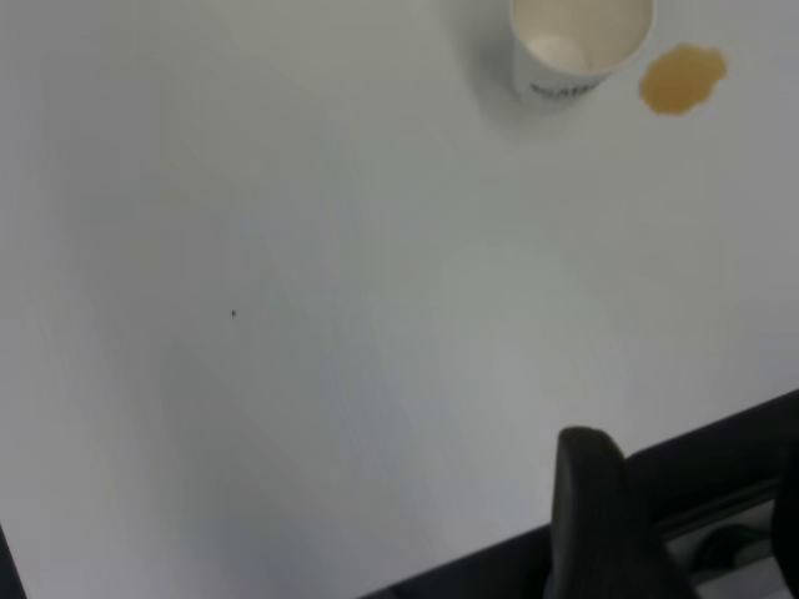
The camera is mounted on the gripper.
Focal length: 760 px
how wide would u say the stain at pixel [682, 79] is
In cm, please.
4.6cm
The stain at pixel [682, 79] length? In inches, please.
2.7in
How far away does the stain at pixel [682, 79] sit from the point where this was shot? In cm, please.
58.8cm
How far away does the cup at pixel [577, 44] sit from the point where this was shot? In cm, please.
58.2cm
